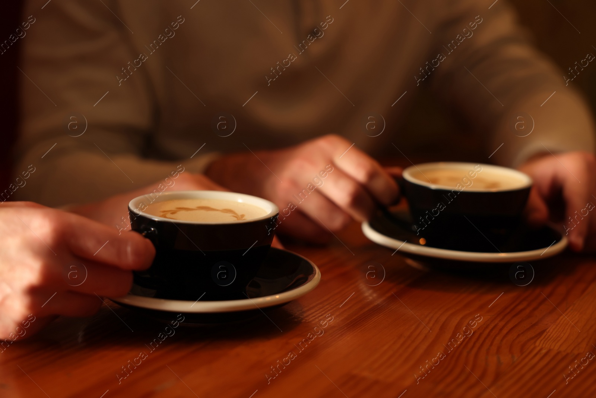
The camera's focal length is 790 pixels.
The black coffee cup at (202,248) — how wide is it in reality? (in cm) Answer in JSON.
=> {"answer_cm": 8.9}
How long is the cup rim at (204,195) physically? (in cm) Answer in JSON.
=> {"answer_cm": 10.4}
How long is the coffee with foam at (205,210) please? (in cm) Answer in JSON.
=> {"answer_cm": 8.2}
